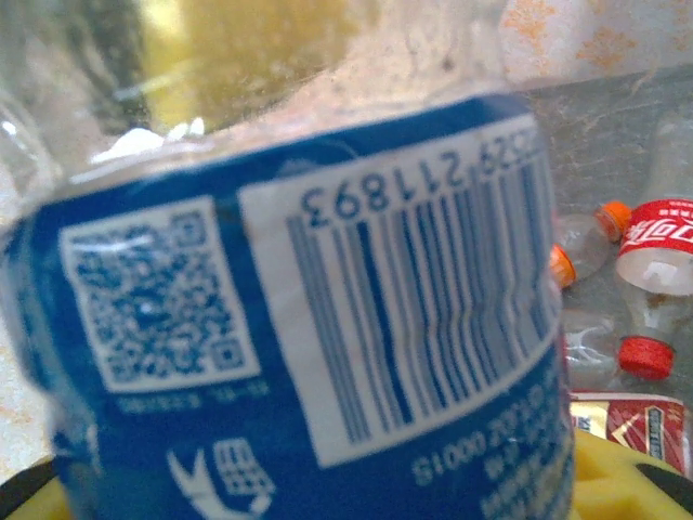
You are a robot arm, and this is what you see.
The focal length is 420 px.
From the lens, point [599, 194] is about 41.9 cm away.
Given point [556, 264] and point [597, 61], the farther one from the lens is point [597, 61].
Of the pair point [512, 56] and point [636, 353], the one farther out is point [512, 56].
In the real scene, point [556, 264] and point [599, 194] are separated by 12.2 cm, point to point.
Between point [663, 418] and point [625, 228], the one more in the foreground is point [663, 418].
